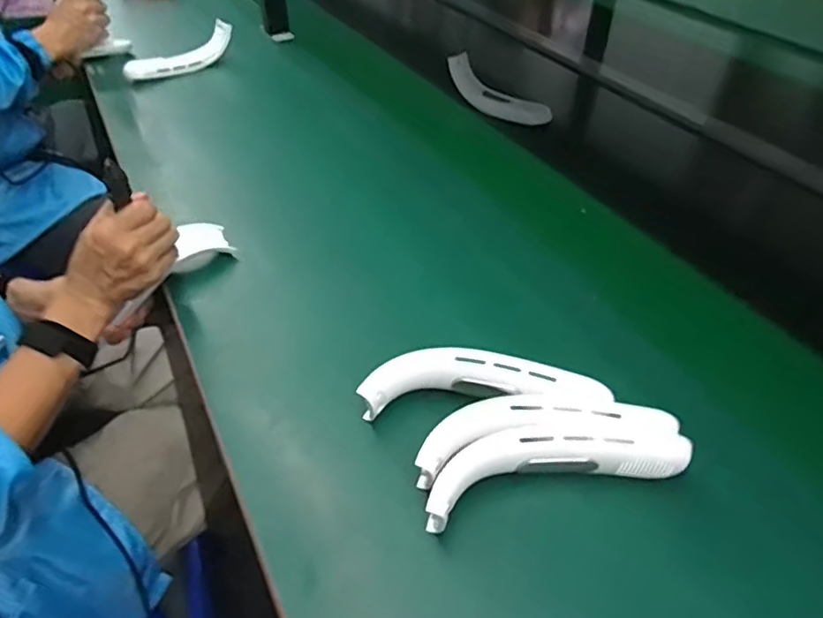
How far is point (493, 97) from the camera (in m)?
0.94
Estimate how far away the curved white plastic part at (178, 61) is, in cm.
107.7
